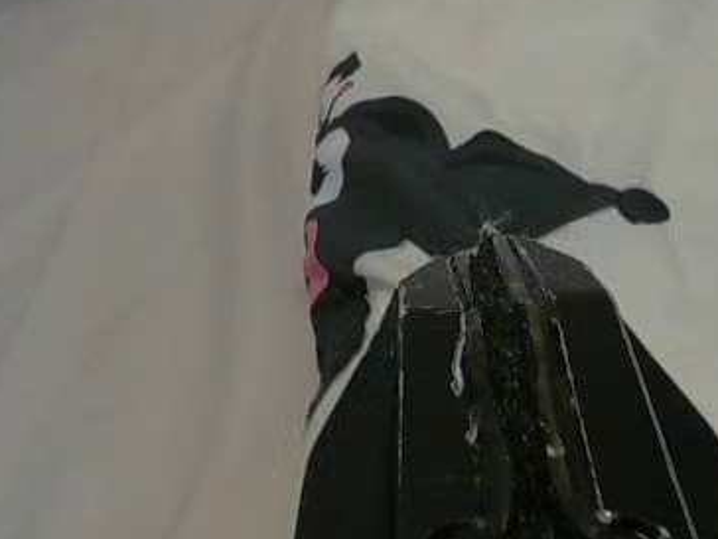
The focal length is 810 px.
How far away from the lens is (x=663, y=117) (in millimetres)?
277

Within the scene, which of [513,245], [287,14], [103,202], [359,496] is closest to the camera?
[359,496]

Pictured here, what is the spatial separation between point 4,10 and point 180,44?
1.068 feet

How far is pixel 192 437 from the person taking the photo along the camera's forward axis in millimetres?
303

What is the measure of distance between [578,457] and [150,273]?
0.34 meters

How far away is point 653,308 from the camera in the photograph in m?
0.22

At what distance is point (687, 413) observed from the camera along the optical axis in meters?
0.07

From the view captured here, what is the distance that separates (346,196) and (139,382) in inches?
4.47

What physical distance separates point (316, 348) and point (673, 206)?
0.428 feet

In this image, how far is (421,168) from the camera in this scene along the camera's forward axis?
29.3cm

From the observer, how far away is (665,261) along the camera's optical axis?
0.23 meters

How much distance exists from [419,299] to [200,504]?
21.8 centimetres

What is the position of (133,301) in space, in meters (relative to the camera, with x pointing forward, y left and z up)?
(0.377, 0.101, -0.014)

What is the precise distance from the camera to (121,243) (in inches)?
16.43

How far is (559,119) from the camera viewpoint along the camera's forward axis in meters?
0.29

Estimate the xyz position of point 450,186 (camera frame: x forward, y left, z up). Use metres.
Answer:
(0.280, -0.032, 0.029)

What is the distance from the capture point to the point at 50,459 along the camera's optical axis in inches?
12.55

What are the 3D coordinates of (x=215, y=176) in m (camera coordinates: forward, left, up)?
(0.436, 0.075, 0.050)

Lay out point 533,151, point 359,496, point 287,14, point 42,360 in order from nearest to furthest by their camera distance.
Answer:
point 359,496 → point 533,151 → point 42,360 → point 287,14

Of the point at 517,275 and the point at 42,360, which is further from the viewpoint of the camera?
the point at 42,360

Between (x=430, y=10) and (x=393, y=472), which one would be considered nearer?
(x=393, y=472)

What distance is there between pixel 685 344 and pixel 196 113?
0.37 m
